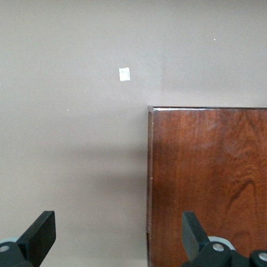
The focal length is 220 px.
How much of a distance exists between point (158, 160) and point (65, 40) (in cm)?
38.3

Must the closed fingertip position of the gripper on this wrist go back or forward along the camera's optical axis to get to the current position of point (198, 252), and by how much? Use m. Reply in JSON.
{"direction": "back", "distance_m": 0.052}

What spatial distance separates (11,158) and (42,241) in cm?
51.0

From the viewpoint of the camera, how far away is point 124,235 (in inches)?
22.94

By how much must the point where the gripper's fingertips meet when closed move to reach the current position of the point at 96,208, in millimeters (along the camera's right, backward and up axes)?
(-88, -411, -137)

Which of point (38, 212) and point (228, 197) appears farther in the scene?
point (38, 212)

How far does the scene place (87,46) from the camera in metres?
0.52

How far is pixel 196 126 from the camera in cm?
33.1

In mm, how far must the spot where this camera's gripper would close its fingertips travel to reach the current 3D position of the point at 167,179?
192

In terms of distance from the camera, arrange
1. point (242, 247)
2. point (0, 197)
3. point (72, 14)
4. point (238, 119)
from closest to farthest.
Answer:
point (238, 119), point (242, 247), point (72, 14), point (0, 197)

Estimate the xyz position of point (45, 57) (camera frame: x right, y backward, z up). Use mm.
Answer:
(-217, -527, 185)

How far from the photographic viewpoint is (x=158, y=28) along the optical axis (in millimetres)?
513

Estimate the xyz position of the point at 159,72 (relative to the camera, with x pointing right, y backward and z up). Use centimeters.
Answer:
(6.3, -52.6, 14.8)

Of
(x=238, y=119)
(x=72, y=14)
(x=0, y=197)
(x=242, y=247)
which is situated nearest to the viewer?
(x=238, y=119)

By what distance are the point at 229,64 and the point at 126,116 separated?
27.9 centimetres

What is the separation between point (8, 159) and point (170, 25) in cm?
53.3

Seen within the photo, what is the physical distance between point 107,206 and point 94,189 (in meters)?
0.06

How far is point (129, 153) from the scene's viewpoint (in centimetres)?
55.4

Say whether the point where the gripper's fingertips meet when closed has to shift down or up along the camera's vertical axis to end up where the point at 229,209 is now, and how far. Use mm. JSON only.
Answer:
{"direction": "down", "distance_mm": 58}

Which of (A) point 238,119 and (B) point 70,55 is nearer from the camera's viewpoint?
(A) point 238,119

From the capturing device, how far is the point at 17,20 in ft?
1.70

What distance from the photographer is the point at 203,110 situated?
329 mm

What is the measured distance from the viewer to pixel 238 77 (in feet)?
1.72

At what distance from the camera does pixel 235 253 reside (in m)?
0.10

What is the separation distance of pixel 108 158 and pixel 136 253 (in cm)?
27.7

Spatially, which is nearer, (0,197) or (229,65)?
(229,65)

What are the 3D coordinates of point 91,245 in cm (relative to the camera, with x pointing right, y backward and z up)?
(-11.6, -58.9, -30.9)
